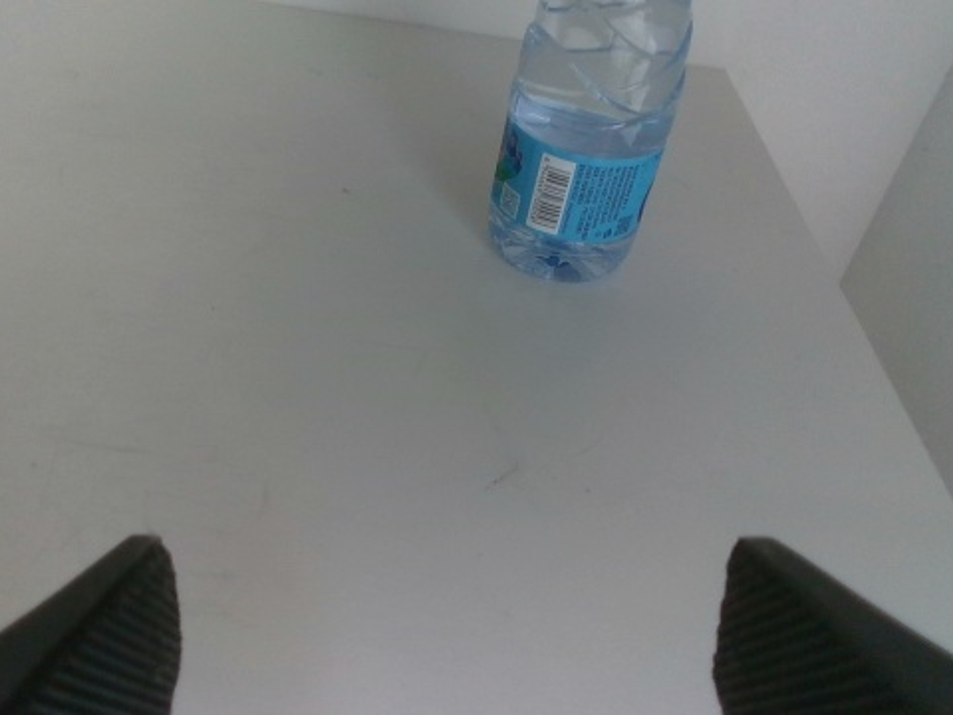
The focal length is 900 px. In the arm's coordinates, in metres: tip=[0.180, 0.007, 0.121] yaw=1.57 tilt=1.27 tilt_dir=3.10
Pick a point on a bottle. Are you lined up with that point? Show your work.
Bottle: at (598, 82)
Where the gripper would land if lowered straight down: below the picture
Error right in the picture ≈ 0.067 m
Error up in the picture ≈ 0.253 m
Picture right, in the arm's axes = (cos(yaw), sin(yaw)) = (cos(1.57), sin(1.57)) = (0.001, 1.000)
Picture up, in the arm's axes = (-sin(yaw), cos(yaw)) = (-1.000, 0.001)
Move = error right × picture right + error up × picture up = 0.067 × (0.001, 1.000) + 0.253 × (-1.000, 0.001) = (-0.253, 0.067) m
Goal = tip + move = (0.180, 0.007) + (-0.253, 0.067) = (-0.073, 0.074) m
Distance to move = √((-0.253)² + 0.067²) = 0.262 m
Lined up (within 0.02 m)? 0.262 ≥ 0.02, so no
